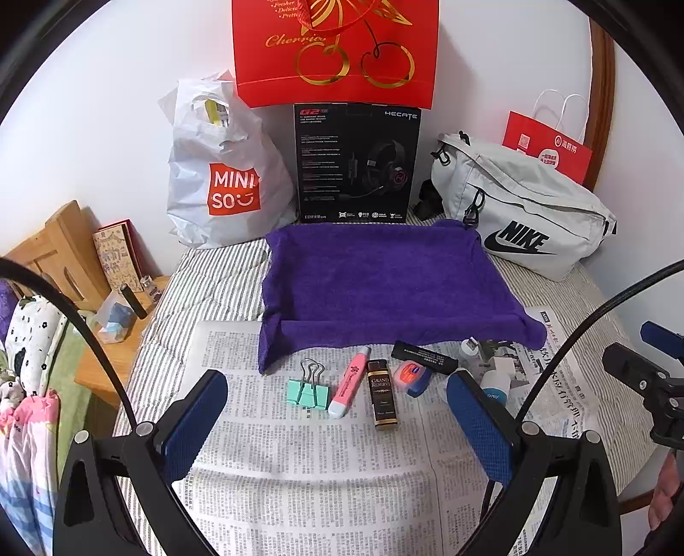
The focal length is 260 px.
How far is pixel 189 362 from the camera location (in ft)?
0.919

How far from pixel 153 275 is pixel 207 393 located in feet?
2.608

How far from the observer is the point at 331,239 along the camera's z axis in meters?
0.425

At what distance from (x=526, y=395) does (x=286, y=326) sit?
0.995 feet

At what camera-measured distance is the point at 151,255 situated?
2.039 ft

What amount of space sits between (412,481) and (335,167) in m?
0.459

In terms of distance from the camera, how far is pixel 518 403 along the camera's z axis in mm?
240

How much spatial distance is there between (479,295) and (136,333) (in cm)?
73.7

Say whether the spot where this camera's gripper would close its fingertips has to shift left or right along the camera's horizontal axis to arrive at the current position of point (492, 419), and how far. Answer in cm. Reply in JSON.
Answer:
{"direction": "right", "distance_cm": 5.2}

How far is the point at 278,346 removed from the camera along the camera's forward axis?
281 mm

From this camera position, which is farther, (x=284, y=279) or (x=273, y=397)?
(x=284, y=279)

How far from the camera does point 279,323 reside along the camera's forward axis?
0.278 m

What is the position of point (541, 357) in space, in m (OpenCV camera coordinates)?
(0.284, 0.085, 0.278)

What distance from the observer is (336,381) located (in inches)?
10.82

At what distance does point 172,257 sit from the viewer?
637 mm

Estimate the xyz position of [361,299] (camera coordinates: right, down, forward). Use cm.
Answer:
(3.1, 0.4, 35.2)

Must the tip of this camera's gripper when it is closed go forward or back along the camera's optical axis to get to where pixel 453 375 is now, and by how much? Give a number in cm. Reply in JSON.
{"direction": "back", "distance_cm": 2.6}

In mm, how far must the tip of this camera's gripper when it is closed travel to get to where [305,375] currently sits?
162

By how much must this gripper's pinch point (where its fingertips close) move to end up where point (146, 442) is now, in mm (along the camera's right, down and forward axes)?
(-57, 9, -77)

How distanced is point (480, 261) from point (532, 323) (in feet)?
0.481

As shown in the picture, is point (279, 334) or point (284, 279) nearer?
point (279, 334)

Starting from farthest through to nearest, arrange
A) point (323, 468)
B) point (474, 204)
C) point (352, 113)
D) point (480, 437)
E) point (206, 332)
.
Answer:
1. point (474, 204)
2. point (352, 113)
3. point (206, 332)
4. point (323, 468)
5. point (480, 437)

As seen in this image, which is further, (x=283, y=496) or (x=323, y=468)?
(x=323, y=468)

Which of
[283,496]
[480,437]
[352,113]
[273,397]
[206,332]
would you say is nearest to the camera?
[480,437]

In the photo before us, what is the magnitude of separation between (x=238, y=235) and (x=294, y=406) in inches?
12.26

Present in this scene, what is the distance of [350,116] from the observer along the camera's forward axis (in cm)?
34.8

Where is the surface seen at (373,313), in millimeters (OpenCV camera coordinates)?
(46, 21, 336)
